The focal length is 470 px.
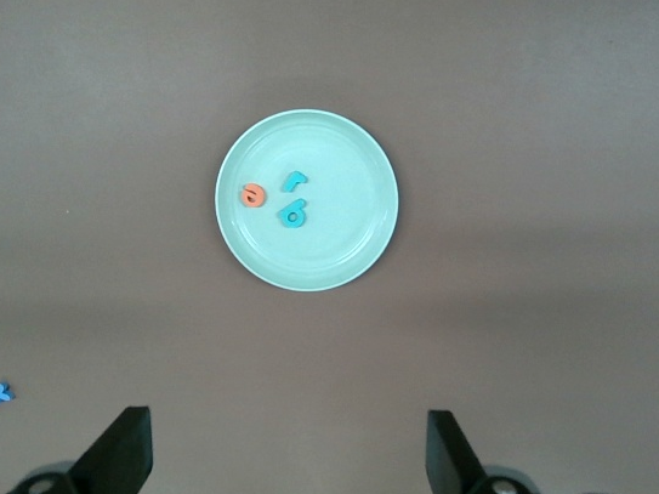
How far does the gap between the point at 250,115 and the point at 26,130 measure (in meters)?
0.254

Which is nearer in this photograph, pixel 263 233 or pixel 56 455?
pixel 263 233

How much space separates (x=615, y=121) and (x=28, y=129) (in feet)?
2.129

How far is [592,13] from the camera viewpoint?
48.8 cm

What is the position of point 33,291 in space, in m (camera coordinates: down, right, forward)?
(0.055, -0.360, 0.562)

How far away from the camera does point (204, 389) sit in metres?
0.590

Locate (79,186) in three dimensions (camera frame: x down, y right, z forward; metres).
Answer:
(-0.069, -0.286, 0.532)

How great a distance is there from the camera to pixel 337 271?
21.21 inches

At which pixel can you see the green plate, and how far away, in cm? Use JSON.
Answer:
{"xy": [346, 242], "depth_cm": 53.9}

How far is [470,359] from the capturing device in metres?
0.576

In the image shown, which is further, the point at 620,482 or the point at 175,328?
the point at 620,482

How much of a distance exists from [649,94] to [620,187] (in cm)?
10.2

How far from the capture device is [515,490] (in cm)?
10.2

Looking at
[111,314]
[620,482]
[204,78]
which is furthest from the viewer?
[620,482]

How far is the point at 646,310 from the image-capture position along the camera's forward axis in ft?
1.834

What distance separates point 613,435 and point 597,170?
340 millimetres

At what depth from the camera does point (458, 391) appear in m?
0.586

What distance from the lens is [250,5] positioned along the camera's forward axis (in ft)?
1.600
